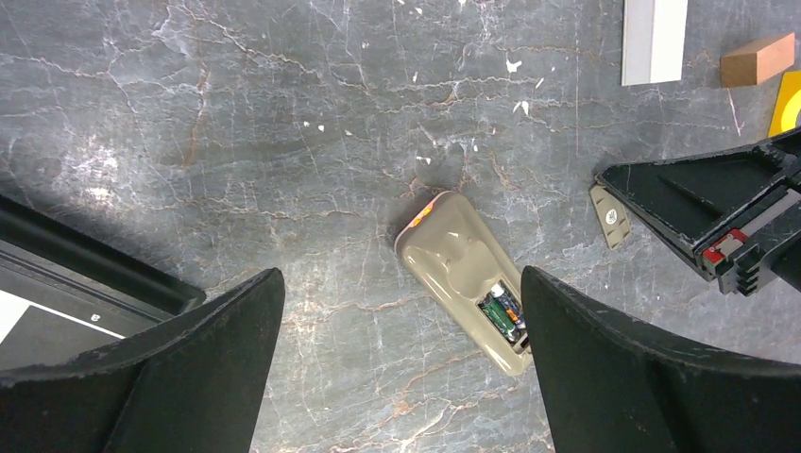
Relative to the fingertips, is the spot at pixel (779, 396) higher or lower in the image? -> lower
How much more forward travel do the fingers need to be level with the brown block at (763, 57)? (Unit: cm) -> around 20.5 centimetres
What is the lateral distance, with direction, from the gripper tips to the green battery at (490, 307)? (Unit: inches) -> 2.0 inches right
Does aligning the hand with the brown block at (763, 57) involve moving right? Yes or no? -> yes
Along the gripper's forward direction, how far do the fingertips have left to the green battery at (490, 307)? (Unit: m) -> around 0.036 metres
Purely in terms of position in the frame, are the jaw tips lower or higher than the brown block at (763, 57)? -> lower
